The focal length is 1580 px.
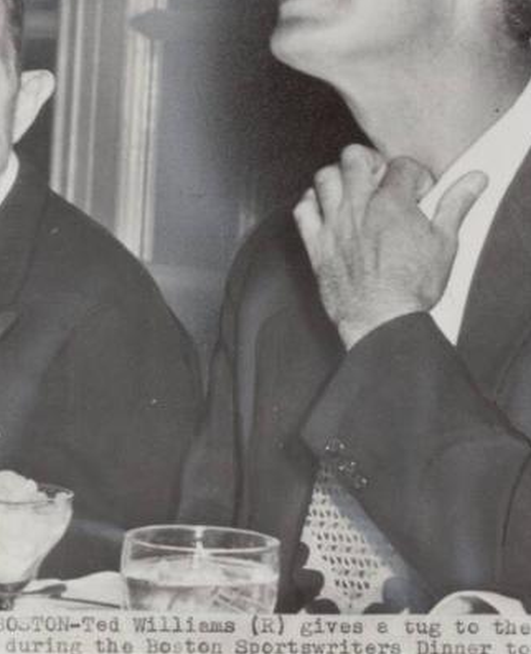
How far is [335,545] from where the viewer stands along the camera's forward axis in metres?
1.44

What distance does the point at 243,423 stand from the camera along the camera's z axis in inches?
57.1

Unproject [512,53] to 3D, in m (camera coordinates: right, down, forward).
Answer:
(0.22, -0.25, 1.43)

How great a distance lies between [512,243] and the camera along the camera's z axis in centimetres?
142

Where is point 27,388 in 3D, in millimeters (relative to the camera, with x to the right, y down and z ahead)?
(-219, 57, 1444)

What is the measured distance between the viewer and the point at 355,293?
1418 millimetres

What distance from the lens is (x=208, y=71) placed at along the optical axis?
143cm

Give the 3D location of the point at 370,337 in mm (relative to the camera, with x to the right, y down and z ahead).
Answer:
(93, 9, 1408)

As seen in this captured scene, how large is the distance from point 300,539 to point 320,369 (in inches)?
6.1

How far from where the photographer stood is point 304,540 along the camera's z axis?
1440 mm

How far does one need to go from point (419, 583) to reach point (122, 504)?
0.28 metres

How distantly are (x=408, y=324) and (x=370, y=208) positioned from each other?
111 mm

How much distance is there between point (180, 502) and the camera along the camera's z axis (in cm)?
144

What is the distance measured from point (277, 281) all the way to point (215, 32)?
0.77 ft

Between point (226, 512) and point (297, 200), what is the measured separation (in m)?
0.29

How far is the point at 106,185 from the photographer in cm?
144

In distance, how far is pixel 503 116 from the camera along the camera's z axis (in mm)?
1434

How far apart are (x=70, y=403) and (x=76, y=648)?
0.73 ft
